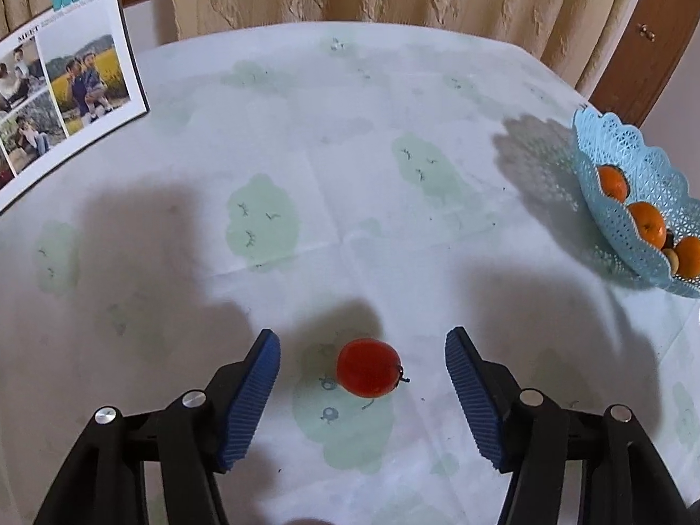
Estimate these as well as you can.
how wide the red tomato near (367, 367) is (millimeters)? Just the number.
28
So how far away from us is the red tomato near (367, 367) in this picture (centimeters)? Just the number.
13
